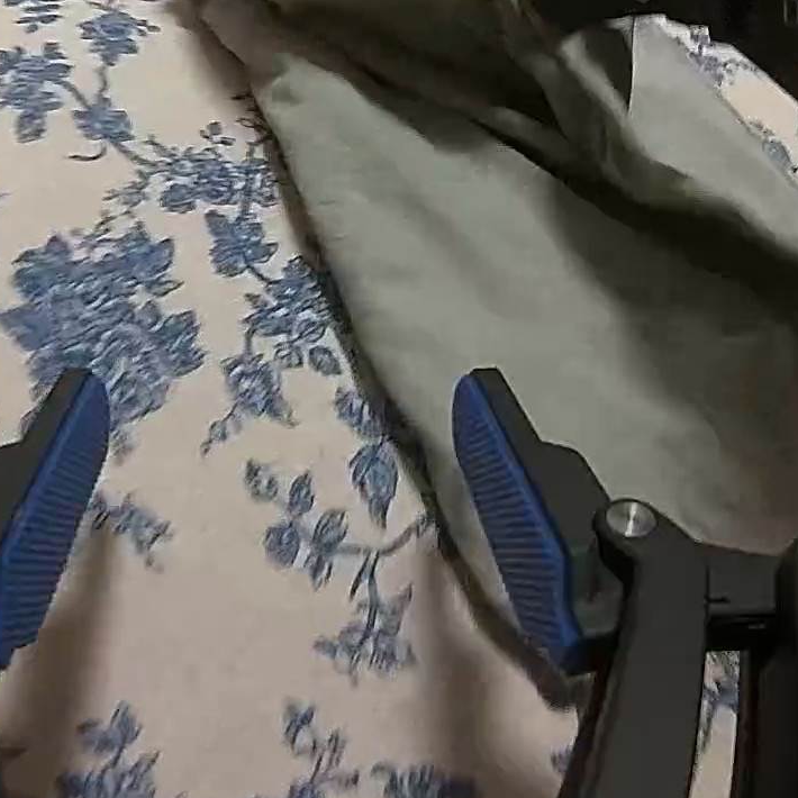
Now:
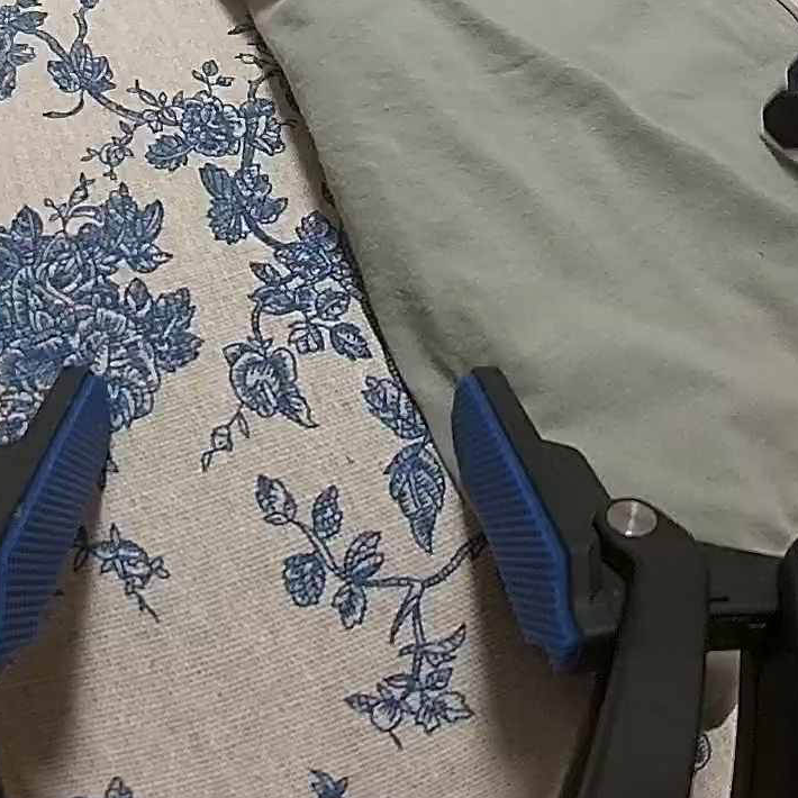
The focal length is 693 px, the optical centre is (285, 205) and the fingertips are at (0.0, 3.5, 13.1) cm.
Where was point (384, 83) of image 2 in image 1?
[364, 152]
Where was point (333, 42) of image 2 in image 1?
[322, 117]
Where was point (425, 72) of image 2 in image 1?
[398, 146]
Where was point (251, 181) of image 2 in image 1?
[247, 227]
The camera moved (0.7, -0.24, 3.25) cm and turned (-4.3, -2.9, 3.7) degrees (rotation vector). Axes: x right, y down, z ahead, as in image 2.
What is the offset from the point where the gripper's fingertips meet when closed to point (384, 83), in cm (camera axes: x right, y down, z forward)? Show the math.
Match in image 1: (364, 152)
Lens distortion: too large to triangulate
Estimated depth ~ 16.0 cm
Right of the camera = (x - centre x) * depth / focal length = (384 - 285) * 16.0 / 693 = 2.3 cm
Down from the camera = (y - centre y) * depth / focal length = (83 - 205) * 16.0 / 693 = -2.8 cm
From the fingertips = (right, down, depth) - fingertips = (2.3, -2.8, 16.0) - (0.0, 3.5, 13.1) = (2.3, -6.3, 2.9) cm
Is that point where the fingertips would close? no
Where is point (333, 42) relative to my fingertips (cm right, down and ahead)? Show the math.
Match in image 1: (322, 117)
Lens distortion: small
Corrected for the turn = (322, 117) rotated by (4.3, 2.9, -3.7) degrees = (350, 60)
Parallax in y = 60 - 42 = 18 px
Pixels from centre = 60 - 205 = -145 px
Depth = (focal length * move down - pixels from centre * move ahead) / parallax = (693 * (-0.24) - (-145) * 3.25) / 18 = (-166.32 - (-471.25)) / 18 = 304.93 / 18 = 16.9 cm
Right of the camera = (x - centre x) * depth / focal length = (333 - 285) * 16.9 / 693 = 1.2 cm
Down from the camera = (y - centre y) * depth / focal length = (42 - 205) * 16.9 / 693 = -4.0 cm
From the fingertips = (right, down, depth) - fingertips = (1.2, -4.0, 16.9) - (0.0, 3.5, 13.1) = (1.2, -7.5, 3.8) cm
Is that point where the fingertips would close? no
